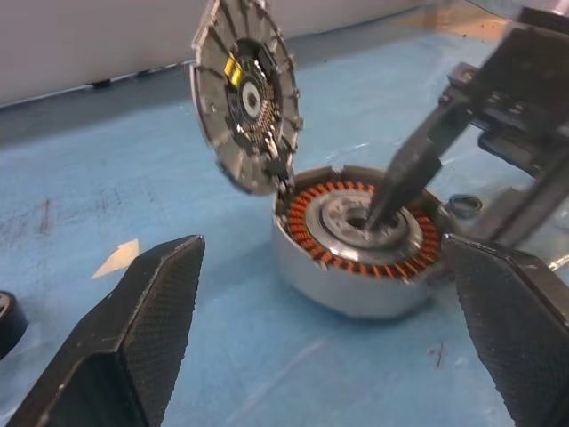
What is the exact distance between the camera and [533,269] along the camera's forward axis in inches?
2.81

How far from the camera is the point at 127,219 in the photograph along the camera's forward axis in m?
0.268

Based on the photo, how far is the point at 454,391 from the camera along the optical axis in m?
0.140

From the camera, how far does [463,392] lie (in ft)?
0.457

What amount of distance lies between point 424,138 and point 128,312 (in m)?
0.152

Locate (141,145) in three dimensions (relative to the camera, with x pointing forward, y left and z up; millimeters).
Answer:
(377, 156, 77)

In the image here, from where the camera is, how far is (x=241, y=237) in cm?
23.4

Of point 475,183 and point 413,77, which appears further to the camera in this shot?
point 413,77

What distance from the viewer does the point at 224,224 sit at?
9.74 inches

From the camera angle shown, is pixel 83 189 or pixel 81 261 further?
pixel 83 189

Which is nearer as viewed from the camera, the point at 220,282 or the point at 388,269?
the point at 388,269

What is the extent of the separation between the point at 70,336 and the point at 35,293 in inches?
7.71

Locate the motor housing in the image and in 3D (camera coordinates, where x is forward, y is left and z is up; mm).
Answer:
[356,286], at (155, -31, -31)

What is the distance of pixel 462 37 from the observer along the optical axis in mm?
581

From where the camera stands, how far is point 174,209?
27.0 centimetres

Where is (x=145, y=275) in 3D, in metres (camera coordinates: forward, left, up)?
(0.074, 0.030, -0.013)

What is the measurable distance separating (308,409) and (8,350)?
0.163 meters

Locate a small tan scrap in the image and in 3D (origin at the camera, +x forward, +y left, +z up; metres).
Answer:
[116, 258], at (0.232, 0.113, -0.028)

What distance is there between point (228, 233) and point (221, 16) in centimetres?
13.7
